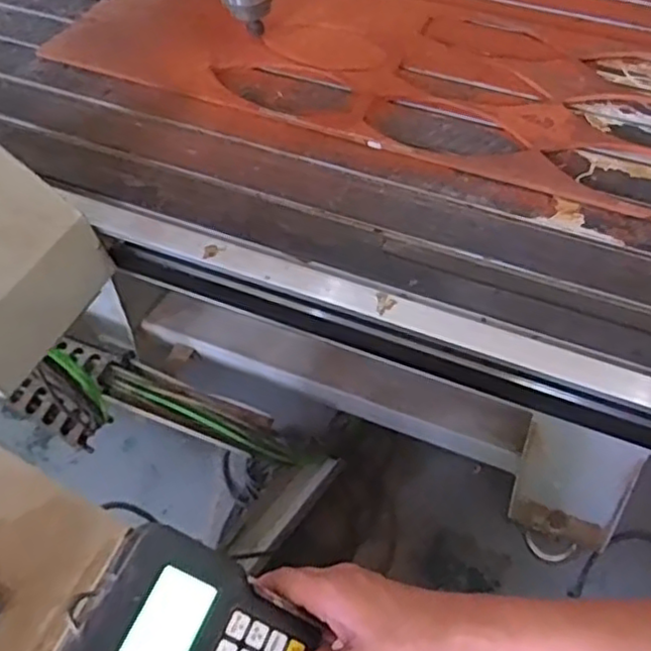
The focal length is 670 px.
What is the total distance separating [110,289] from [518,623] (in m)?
1.26

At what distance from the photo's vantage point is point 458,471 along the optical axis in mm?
1525

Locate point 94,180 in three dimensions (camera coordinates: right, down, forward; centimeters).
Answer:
(-38.3, -25.5, 118.9)

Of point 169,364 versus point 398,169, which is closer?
point 398,169

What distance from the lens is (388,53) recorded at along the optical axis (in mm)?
1255

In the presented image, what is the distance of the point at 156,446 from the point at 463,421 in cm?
78.2

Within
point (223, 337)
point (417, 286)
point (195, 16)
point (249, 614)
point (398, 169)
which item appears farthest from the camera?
point (223, 337)

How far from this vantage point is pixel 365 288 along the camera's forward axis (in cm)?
99.3

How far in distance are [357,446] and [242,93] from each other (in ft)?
2.69

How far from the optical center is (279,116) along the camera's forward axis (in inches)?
48.43

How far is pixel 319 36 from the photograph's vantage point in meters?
1.30

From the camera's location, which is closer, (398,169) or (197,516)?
(398,169)

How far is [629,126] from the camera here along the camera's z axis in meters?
1.09

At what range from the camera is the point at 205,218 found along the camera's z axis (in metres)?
1.11

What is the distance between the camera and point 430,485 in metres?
1.54

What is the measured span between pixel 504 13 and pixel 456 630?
1238mm

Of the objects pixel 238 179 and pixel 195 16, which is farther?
pixel 195 16

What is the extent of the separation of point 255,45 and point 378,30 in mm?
248

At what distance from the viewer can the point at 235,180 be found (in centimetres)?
116.7

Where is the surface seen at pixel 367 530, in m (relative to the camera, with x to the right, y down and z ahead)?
(0.110, 0.456, 1.601)

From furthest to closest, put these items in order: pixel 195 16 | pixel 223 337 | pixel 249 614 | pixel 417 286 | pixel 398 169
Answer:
pixel 223 337, pixel 195 16, pixel 398 169, pixel 417 286, pixel 249 614

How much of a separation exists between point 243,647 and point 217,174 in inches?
34.35

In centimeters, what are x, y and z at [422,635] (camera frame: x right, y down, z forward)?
(6.4, 19.0, 44.2)
